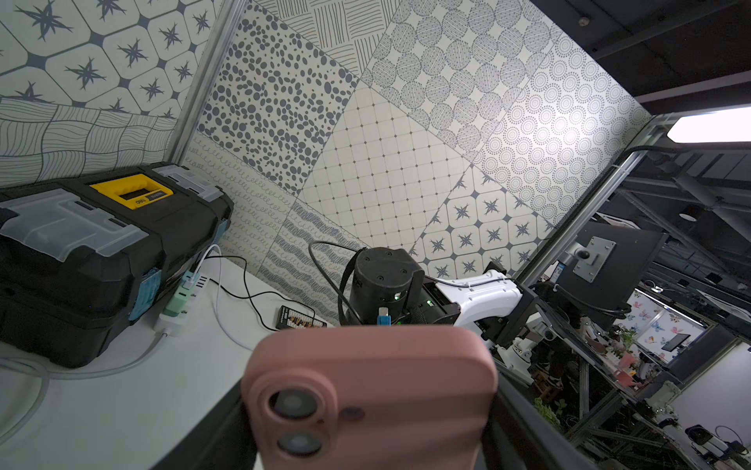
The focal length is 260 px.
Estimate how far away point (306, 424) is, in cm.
7.1
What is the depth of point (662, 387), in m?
2.204
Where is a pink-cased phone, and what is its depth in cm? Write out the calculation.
Position in the image: (358, 397)
Endpoints: (242, 397), (492, 397)
Apparent size = 492 - 242 = 250 px
Real size ≈ 6.9 cm
Distance = focal length * real size / apparent size = 260 * 6.9 / 250 = 7.2 cm
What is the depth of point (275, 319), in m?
0.701
